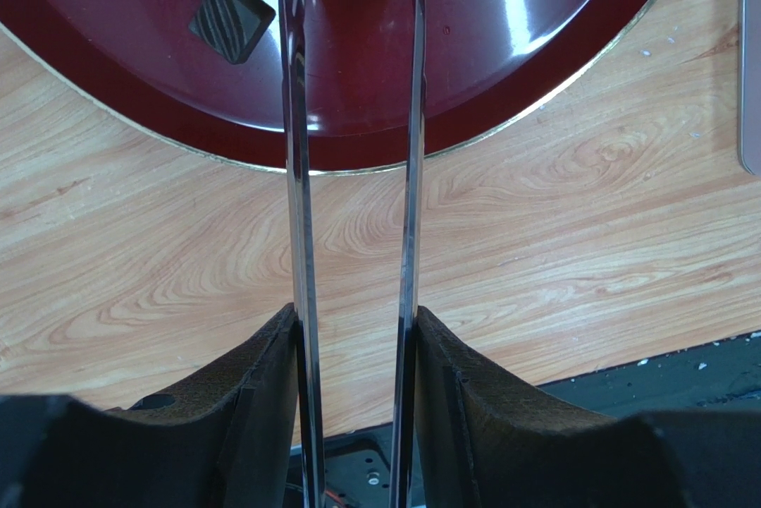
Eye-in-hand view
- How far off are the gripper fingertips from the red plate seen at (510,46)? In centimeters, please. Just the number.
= 14.1
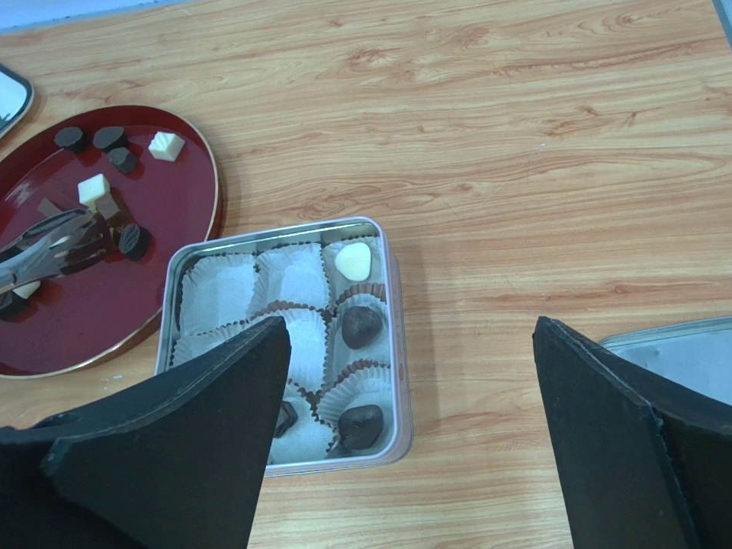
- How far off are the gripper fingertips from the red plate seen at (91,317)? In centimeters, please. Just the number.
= 43.1
